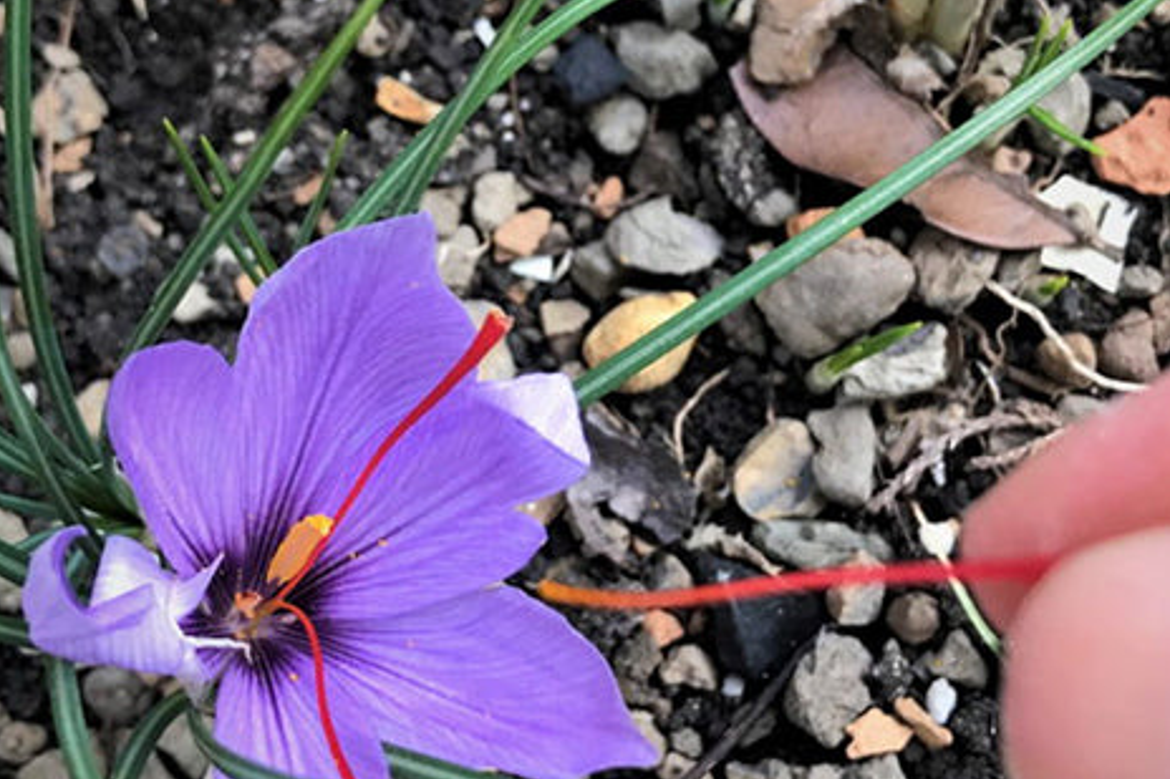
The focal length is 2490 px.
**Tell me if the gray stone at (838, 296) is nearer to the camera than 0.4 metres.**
Yes.

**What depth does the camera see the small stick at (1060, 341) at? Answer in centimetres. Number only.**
26.5

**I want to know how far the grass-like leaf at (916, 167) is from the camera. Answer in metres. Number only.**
0.211

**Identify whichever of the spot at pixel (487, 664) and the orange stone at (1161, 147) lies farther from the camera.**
orange stone at (1161, 147)

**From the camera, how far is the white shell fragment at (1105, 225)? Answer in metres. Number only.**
0.270

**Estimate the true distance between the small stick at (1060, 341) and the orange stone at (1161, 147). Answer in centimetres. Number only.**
2.6

